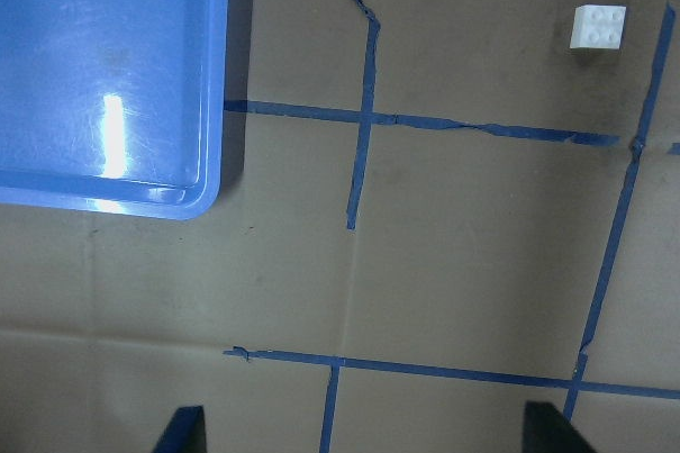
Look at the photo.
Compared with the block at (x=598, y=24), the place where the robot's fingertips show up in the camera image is lower.
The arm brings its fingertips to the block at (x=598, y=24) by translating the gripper 20cm right, 19cm up and 26cm forward.
